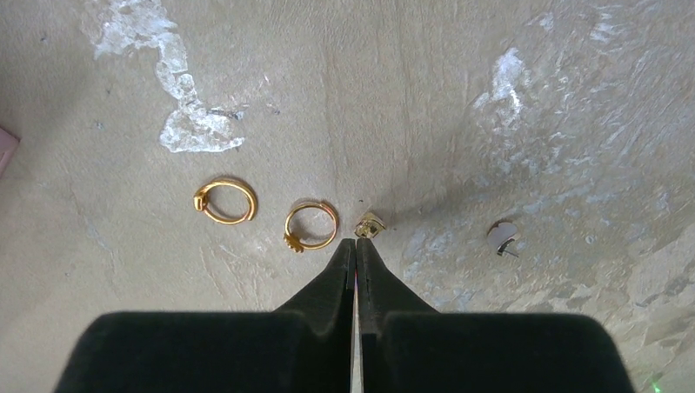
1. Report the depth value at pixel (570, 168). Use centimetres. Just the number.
13.5
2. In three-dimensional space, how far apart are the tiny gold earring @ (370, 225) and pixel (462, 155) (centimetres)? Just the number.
4.6
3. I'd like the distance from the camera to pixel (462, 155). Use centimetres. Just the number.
13.8
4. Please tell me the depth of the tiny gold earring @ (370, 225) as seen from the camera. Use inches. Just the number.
6.1
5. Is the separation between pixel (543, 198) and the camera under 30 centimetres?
Yes.
